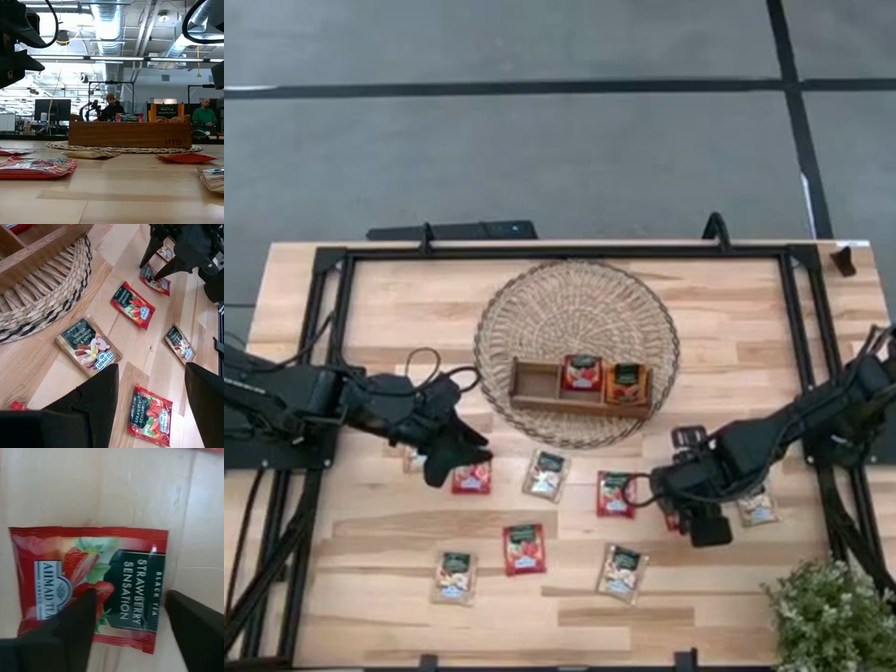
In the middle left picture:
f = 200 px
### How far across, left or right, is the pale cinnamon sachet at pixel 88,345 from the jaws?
0.069 m to the left, roughly.

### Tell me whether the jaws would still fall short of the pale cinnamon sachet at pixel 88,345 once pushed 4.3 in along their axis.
Yes.

